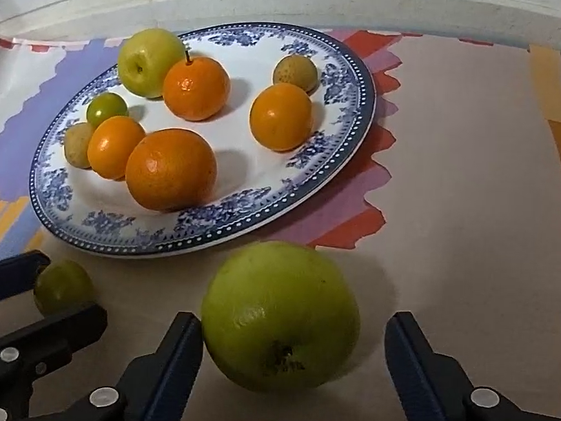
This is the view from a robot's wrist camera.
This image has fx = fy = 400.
Input: Vertically in the frame, which direction is the large green apple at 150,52 from the green fruit at 279,305: down or up?
Output: up
Input: Can you tell me if the large green apple is right or left of the green fruit at 279,305 in this shot?
Output: left
Input: Toward the blue-and-white plate at 92,212: must the green fruit at 279,305 shift left or right in the frame?
Output: left
Input: Camera-relative depth: does the green fruit at 279,305 move closer or farther to get to the large green apple?
Output: farther
